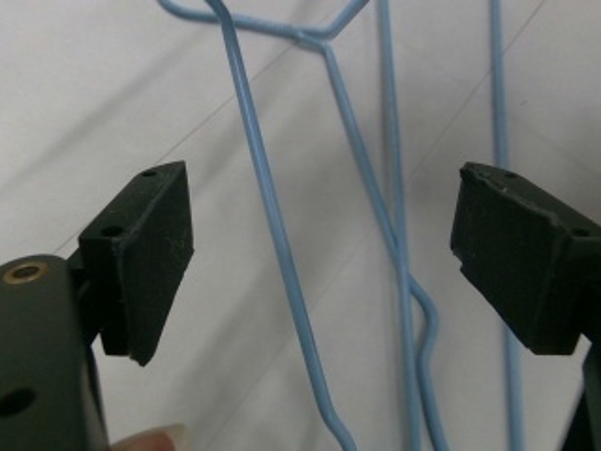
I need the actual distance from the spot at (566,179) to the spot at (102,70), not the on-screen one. 0.236m.
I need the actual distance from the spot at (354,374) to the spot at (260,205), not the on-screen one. 0.078m.
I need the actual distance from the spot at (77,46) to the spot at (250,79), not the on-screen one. 0.084m.
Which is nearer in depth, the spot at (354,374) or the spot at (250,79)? The spot at (354,374).
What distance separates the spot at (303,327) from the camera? 0.158m.
